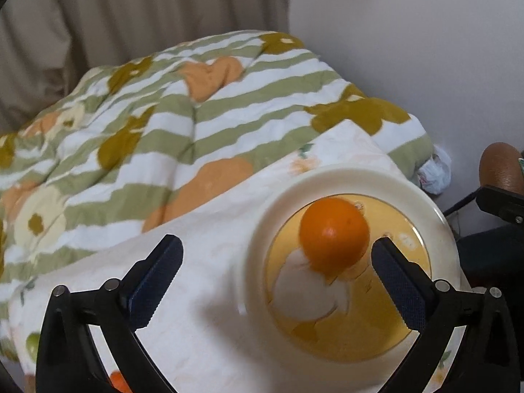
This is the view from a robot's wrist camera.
| the orange seen at [333, 235] range from camera | 149 millimetres |
| breadth of the orange seen at [333, 235] | 52 millimetres |
